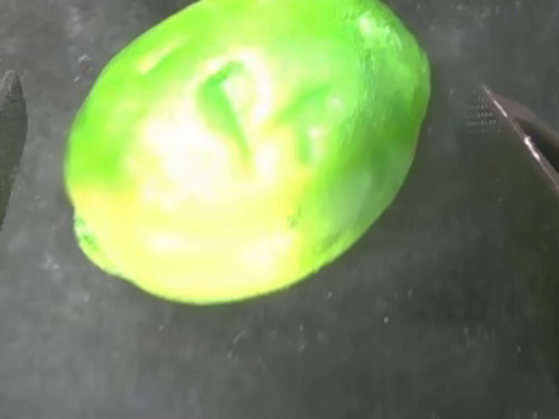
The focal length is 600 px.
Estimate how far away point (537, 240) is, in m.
0.099
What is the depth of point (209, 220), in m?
0.112
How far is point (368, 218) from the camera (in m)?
0.125
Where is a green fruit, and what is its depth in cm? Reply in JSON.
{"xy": [240, 150], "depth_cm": 10.8}
